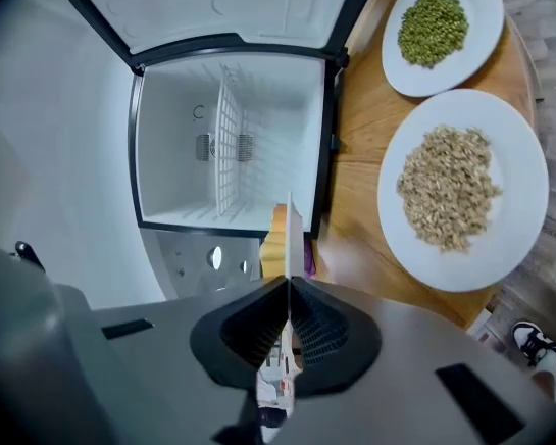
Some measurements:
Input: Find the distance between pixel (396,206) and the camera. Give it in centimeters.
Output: 13 cm
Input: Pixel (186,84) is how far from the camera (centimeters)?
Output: 29 cm
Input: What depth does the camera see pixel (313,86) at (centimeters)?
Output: 27 cm
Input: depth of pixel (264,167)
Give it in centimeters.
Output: 49 cm
